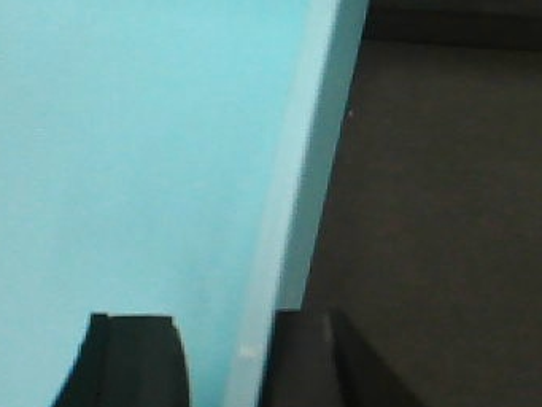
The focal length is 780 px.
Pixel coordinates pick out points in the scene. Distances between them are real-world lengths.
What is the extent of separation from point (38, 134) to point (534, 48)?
2.168ft

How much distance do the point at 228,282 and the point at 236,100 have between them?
5.4 cm

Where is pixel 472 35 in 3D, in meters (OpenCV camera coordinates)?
(0.198, -0.166, 0.786)

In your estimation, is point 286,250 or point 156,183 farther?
point 156,183

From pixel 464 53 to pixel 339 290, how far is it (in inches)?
12.62

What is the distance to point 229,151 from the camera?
0.215 m

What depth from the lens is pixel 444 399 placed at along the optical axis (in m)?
0.533

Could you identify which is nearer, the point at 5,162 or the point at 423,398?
the point at 5,162

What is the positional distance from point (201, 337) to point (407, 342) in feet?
1.295

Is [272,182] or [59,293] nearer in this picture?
[272,182]

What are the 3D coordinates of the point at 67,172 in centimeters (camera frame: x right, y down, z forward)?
(-5.6, -0.8, 21.4)

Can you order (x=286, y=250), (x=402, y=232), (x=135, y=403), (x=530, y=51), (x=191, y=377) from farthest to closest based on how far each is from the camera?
(x=530, y=51)
(x=402, y=232)
(x=191, y=377)
(x=286, y=250)
(x=135, y=403)

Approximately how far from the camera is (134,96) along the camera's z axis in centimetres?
22.1

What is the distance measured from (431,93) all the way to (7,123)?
586mm

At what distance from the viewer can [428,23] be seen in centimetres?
78.6

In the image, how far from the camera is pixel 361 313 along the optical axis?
583mm

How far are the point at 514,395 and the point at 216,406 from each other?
40.6 centimetres

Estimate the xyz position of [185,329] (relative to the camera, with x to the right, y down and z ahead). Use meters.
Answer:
(-0.021, 0.031, 0.193)

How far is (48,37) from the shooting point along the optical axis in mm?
226

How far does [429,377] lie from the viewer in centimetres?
54.5

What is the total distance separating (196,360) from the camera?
0.188m

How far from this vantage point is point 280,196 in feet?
0.408

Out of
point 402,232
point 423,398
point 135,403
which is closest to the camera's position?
point 135,403
